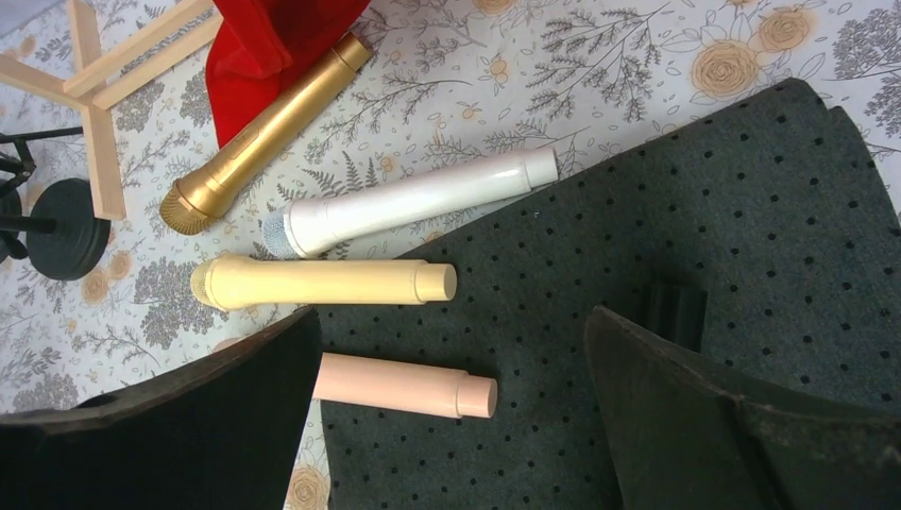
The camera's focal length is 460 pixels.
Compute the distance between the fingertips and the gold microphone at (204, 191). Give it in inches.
It measures 13 inches.

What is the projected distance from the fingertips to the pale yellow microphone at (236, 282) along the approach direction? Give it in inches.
I'd say 5 inches.

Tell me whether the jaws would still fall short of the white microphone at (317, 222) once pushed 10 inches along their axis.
No

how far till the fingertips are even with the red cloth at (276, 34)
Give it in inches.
That'd be 9 inches.

